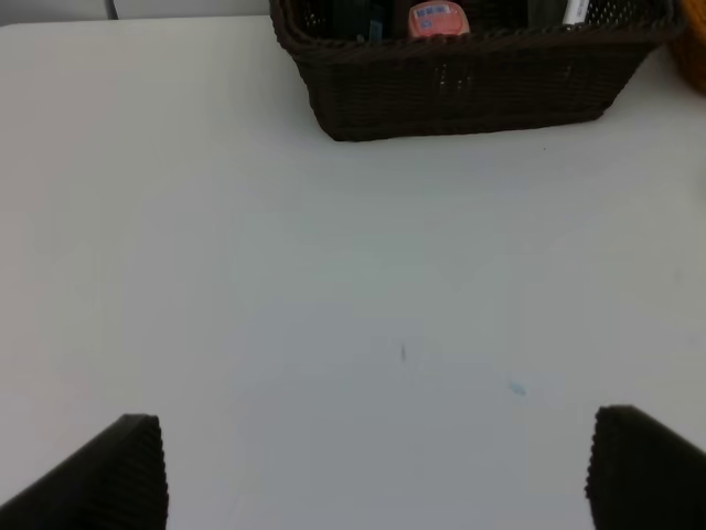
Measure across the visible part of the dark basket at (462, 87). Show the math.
Physical size ≈ 17.8 cm
Edge pixels: (299, 70), (634, 70)
Size in pixels = 634 - 299 = 335 px
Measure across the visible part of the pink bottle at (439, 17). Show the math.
Physical size ≈ 3.3 cm
Edge pixels: (409, 20), (466, 16)
Size in pixels = sqrt((466 - 409)^2 + (20 - 16)^2) = 57 px
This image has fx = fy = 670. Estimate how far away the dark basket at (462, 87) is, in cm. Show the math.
Distance = focal length * physical size / size in pixels = 670 * 17.8 / 335 = 35.6 cm
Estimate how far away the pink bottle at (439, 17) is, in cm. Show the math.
Distance = focal length * physical size / size in pixels = 670 * 3.3 / 57 = 38.8 cm
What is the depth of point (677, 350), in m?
0.305
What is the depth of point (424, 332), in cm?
30.7
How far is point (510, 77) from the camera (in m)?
0.349
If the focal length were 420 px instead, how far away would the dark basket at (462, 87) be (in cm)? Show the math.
Distance = focal length * physical size / size in pixels = 420 * 17.8 / 335 = 22.3 cm
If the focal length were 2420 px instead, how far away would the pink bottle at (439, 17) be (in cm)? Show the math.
Distance = focal length * physical size / size in pixels = 2420 * 3.3 / 57 = 140.1 cm
